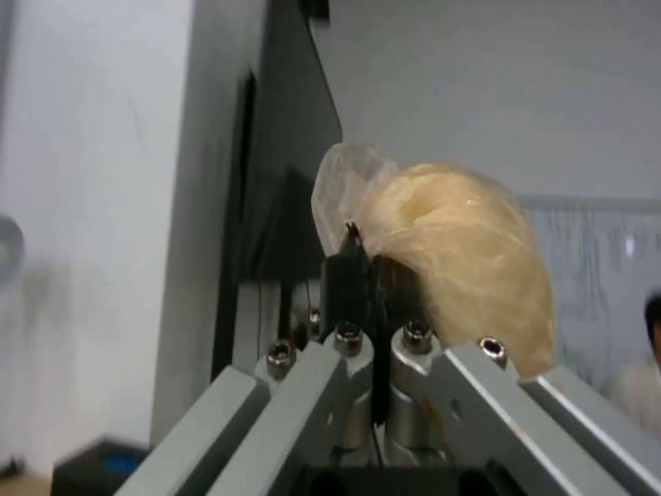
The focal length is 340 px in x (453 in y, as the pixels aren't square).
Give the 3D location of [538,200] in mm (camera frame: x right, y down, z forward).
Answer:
(1461, -257, 2387)

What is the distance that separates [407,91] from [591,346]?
1963 mm

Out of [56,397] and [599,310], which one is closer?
[56,397]

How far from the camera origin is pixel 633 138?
7.510 feet

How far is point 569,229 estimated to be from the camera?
2.355 metres

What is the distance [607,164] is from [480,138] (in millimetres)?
840

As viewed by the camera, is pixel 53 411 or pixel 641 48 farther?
pixel 641 48

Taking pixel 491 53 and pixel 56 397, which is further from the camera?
pixel 491 53

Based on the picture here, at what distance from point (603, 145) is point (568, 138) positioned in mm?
224

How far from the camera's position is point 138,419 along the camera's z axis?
762 mm

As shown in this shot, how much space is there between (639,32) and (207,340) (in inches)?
121.39

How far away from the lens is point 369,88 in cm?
271.9

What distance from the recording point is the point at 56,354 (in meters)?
0.812

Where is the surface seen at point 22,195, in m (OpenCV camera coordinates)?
(-0.795, -0.101, 0.851)

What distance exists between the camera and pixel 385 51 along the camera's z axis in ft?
9.042

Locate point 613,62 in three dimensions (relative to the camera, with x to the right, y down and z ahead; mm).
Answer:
(1940, -968, 2328)

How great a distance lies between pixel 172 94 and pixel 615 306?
2791 millimetres

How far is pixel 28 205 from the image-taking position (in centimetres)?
84.7

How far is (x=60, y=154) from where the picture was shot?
833mm

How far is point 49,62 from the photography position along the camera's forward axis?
85.1 centimetres

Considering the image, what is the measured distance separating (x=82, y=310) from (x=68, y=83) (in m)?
0.428
